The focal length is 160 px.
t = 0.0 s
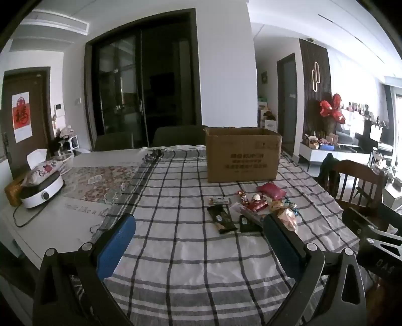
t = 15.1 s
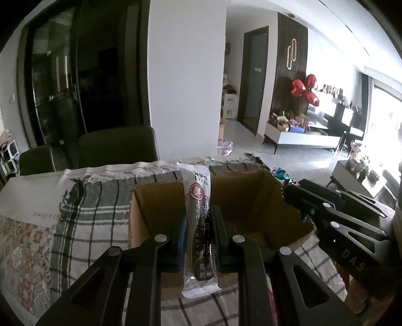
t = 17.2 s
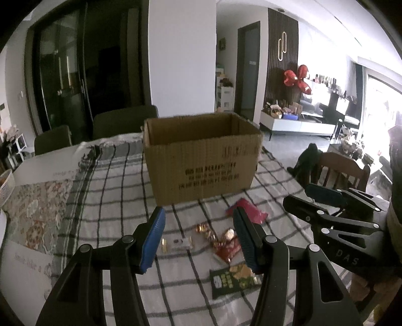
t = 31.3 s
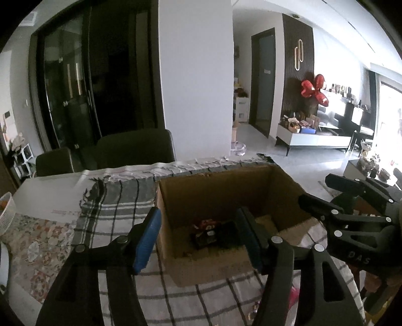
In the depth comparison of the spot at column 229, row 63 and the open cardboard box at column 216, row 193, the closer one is the open cardboard box at column 216, row 193.
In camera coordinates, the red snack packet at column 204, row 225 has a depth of 30.9 centimetres.
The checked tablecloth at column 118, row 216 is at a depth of 36.5 centimetres.
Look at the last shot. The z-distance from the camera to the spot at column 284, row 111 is 204.3 centimetres.
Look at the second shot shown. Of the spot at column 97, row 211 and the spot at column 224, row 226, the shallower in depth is the spot at column 224, row 226.
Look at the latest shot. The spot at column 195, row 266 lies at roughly 15.3 centimetres from the camera.
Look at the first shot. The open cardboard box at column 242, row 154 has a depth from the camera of 43.1 centimetres.
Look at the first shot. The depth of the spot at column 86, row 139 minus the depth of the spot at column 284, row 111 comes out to -127.0 centimetres.
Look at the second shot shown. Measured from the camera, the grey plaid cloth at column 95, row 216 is 32.7 centimetres away.
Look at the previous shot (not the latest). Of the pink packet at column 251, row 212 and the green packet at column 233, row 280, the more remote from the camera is the pink packet.
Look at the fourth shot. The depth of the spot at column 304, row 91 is 174.0 centimetres.
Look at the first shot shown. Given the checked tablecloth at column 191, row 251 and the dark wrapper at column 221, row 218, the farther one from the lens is the dark wrapper.
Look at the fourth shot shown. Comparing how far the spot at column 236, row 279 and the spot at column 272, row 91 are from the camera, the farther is the spot at column 272, row 91.
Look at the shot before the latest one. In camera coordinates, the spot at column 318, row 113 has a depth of 243.5 centimetres.
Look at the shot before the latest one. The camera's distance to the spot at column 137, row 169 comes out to 43.7 centimetres.
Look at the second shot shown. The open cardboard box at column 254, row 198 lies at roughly 29.7 centimetres from the camera.
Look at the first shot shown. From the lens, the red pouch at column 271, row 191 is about 38.7 centimetres away.
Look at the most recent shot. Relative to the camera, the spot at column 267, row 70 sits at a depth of 222.1 centimetres.
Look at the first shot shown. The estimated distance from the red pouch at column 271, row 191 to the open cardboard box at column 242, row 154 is 13.3 centimetres.
